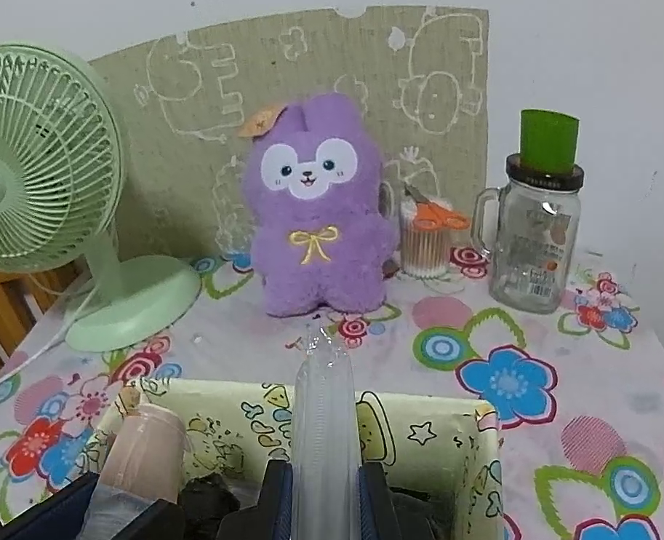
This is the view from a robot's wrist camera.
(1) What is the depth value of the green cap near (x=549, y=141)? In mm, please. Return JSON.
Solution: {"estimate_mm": 334}
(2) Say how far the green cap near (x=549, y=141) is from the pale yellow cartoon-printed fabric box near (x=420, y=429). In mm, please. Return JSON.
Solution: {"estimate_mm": 269}
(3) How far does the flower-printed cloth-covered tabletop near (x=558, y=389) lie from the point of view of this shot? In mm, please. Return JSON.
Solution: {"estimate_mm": 315}
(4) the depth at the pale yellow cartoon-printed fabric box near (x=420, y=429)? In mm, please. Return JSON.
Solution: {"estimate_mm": 200}
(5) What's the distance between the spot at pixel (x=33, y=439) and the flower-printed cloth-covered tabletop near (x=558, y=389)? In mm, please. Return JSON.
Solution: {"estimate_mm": 452}
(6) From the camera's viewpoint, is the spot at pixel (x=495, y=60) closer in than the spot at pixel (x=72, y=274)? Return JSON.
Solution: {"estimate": true}
